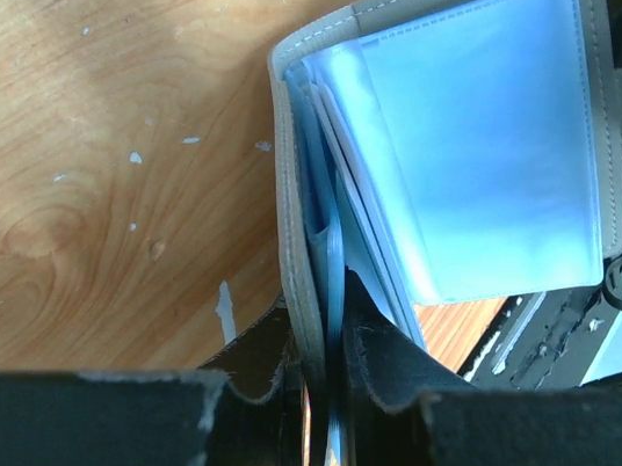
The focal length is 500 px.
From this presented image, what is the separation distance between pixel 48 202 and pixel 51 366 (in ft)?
0.123

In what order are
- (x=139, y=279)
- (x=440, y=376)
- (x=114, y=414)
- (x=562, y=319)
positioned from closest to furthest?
(x=114, y=414)
(x=440, y=376)
(x=139, y=279)
(x=562, y=319)

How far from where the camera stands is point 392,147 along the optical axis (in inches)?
5.64

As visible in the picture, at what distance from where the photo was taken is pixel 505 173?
0.489ft

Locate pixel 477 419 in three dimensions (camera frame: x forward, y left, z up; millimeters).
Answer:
(32, -11, -12)

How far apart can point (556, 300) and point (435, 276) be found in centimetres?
14.4

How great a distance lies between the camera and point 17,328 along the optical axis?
0.109 m

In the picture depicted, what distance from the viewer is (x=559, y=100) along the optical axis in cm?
13.5

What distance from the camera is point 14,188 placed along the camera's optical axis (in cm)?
10.2

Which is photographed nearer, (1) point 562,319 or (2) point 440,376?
(2) point 440,376

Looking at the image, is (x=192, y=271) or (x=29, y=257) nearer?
(x=29, y=257)

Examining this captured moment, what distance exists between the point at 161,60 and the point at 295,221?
48 mm

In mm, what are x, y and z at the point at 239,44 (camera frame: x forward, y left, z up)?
(125, 18, 47)

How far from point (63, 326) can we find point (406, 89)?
102 millimetres

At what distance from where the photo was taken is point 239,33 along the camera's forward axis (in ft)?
0.410

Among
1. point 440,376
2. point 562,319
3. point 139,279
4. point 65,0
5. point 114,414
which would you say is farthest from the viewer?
point 562,319

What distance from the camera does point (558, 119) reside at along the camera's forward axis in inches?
5.45

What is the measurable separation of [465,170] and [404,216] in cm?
2.3

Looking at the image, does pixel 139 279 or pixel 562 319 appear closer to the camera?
pixel 139 279

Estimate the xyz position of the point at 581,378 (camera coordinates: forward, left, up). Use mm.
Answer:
(317, -175, -94)

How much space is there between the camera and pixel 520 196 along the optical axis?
0.505ft

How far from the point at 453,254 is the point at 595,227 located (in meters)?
0.047

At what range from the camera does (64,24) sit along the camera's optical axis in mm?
101
